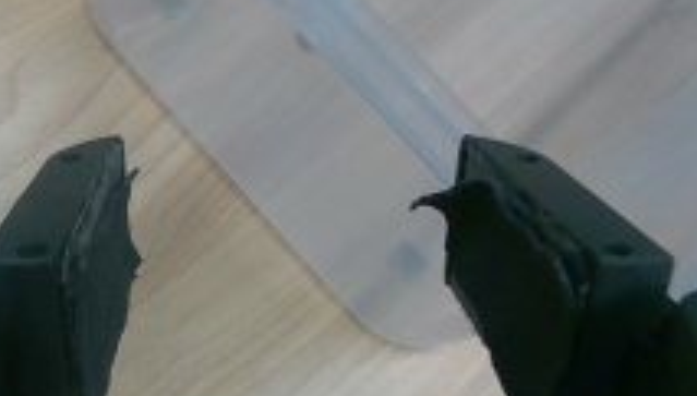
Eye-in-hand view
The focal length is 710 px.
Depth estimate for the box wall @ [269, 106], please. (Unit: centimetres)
19.5 centimetres
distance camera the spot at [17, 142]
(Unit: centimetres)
20.5 centimetres
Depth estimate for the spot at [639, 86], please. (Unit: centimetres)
30.2 centimetres
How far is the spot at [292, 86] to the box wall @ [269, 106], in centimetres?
1.3 centimetres
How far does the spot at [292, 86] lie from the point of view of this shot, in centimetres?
18.5 centimetres
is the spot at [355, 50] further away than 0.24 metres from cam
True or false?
false
